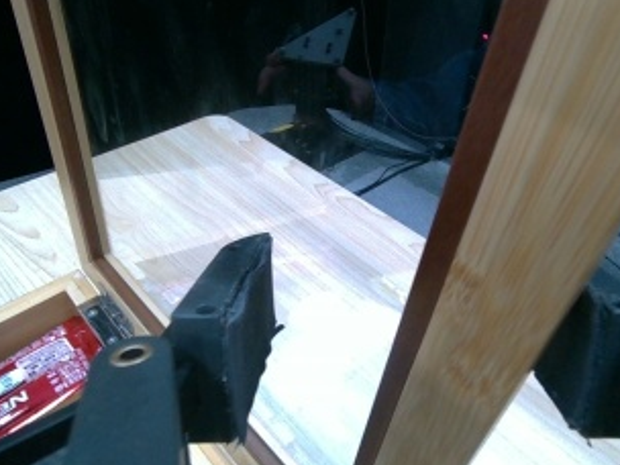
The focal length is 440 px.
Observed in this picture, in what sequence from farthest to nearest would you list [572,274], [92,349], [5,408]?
1. [92,349]
2. [5,408]
3. [572,274]

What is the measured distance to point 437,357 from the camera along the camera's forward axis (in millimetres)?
78

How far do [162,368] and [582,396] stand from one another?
6.8 centimetres

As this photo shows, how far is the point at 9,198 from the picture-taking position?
440mm

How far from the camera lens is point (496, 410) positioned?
0.08 meters

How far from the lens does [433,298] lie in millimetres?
75

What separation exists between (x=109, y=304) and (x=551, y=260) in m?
0.24

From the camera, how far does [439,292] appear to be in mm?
74

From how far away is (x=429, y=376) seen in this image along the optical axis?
0.08 meters

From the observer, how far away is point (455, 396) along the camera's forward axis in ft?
0.26

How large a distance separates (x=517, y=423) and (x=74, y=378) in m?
0.26

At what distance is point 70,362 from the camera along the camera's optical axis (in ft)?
0.81

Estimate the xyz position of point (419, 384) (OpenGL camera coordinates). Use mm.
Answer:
(21, -29, -82)

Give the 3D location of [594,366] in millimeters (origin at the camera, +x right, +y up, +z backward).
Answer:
(47, -22, -69)

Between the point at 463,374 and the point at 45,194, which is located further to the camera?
the point at 45,194

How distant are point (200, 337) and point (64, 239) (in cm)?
38.0

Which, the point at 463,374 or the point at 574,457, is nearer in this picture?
the point at 463,374

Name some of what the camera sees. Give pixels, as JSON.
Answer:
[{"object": "wooden rail", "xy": [490, 253]}]
